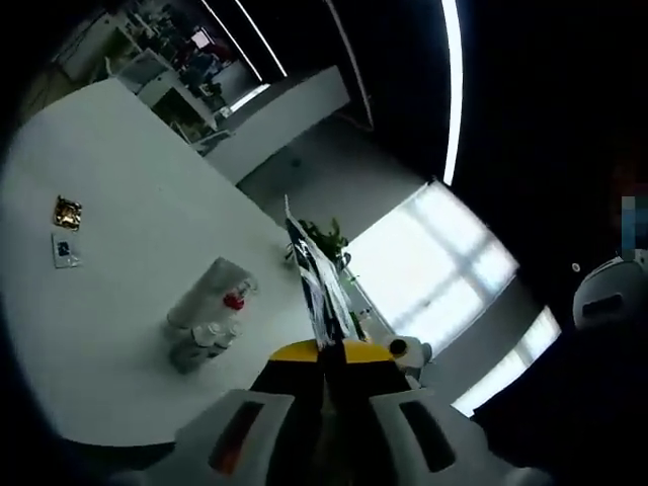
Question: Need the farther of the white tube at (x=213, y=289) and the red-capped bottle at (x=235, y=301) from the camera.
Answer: The red-capped bottle.

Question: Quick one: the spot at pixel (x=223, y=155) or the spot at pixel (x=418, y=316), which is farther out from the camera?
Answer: The spot at pixel (x=223, y=155).

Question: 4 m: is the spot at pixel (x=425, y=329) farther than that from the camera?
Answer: No.

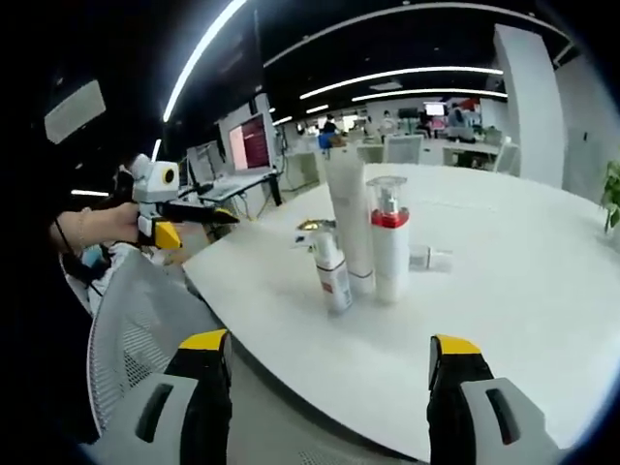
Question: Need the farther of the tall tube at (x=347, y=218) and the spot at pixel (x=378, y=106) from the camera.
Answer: The spot at pixel (x=378, y=106).

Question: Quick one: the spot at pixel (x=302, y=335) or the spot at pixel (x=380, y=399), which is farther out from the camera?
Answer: The spot at pixel (x=302, y=335).

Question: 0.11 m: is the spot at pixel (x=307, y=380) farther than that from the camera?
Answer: Yes.

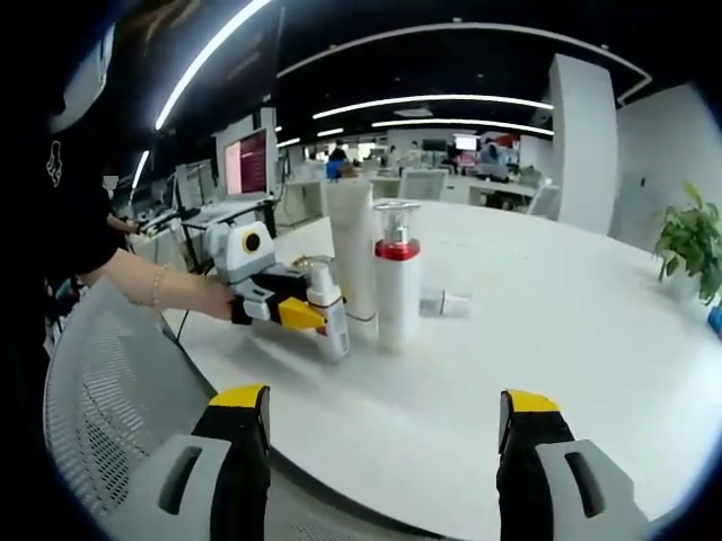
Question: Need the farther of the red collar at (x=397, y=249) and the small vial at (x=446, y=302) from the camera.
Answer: The small vial.

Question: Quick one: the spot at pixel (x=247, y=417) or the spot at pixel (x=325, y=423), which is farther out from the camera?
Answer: The spot at pixel (x=325, y=423).

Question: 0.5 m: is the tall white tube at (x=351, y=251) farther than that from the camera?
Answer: No.

